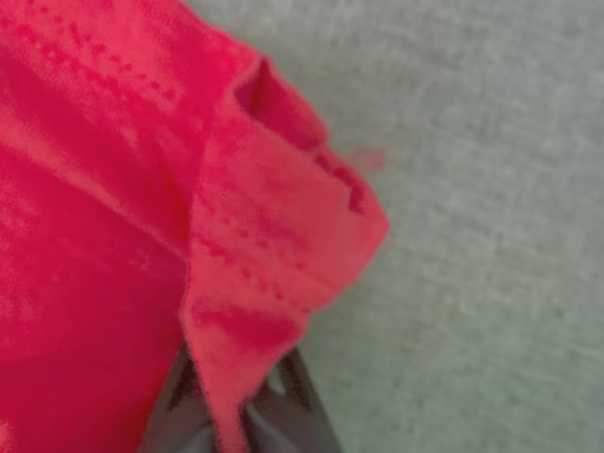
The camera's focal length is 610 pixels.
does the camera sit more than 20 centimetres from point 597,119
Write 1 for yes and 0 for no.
0
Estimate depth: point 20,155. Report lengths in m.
0.097 metres
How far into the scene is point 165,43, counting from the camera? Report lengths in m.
0.097 metres
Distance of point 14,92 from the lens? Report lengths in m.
0.097 metres
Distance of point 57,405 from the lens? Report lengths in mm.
93 millimetres
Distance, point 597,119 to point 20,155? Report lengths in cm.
9.5 centimetres
